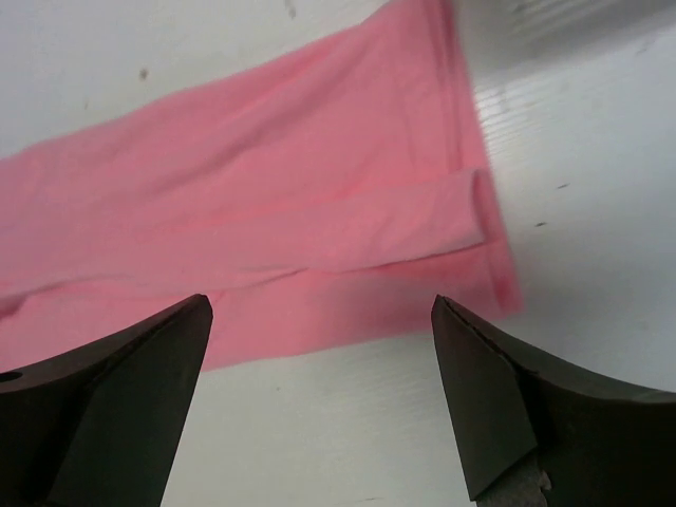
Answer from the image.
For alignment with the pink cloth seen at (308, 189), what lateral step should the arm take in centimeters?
Left by 1.2 centimetres
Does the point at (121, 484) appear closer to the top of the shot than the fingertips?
No
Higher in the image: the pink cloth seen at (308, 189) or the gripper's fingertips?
The pink cloth seen at (308, 189)
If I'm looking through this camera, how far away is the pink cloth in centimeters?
25.1 centimetres
